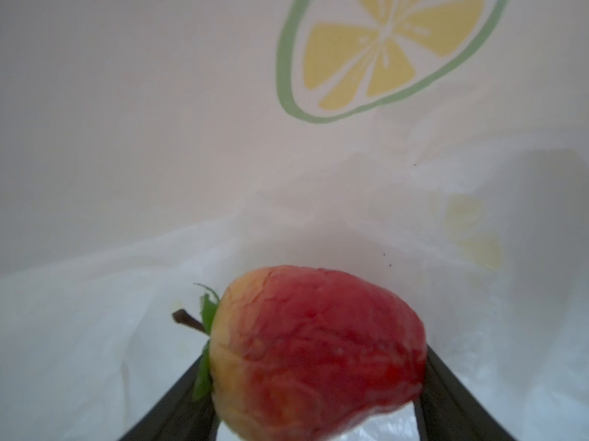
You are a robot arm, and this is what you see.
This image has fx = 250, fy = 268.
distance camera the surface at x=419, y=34 5.2 inches
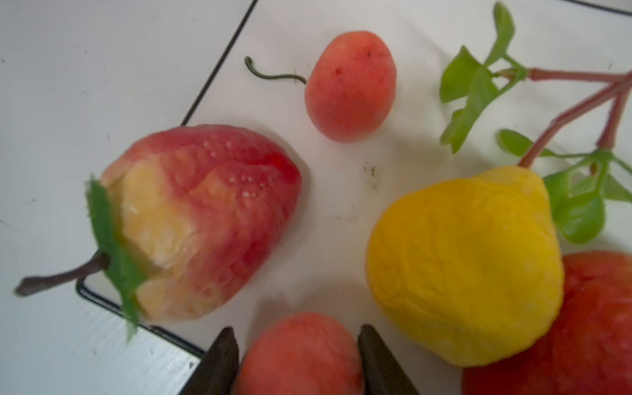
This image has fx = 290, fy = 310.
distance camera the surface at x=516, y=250 3.2 inches
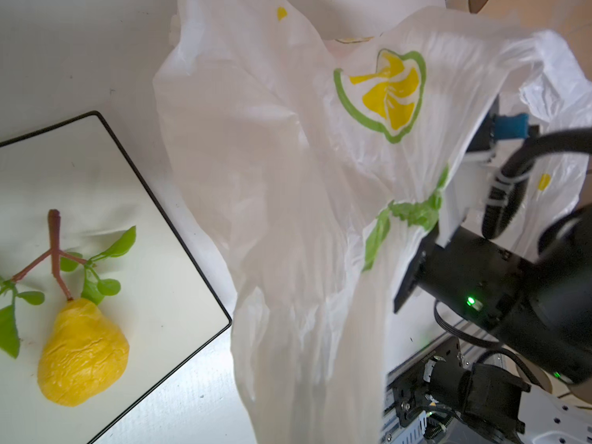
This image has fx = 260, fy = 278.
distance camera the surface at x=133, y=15 10.5 inches
